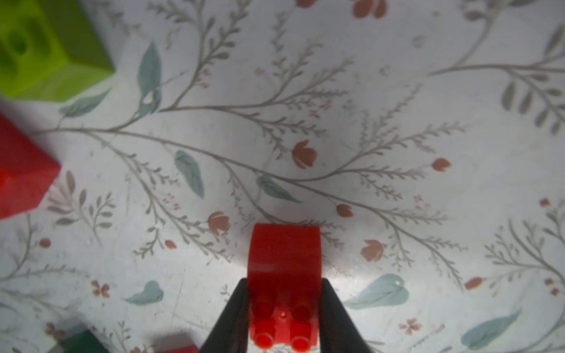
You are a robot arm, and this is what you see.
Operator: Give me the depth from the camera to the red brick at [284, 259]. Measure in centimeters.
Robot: 8.4
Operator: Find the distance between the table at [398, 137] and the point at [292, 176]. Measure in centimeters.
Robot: 4.7
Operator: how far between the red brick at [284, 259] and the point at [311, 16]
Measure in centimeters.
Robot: 9.1
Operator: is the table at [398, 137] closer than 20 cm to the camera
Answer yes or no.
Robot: Yes.
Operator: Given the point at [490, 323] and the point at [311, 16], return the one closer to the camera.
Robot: point at [311, 16]
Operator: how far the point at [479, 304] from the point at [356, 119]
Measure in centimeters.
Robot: 11.0
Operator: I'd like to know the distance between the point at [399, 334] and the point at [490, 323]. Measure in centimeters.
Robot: 4.5
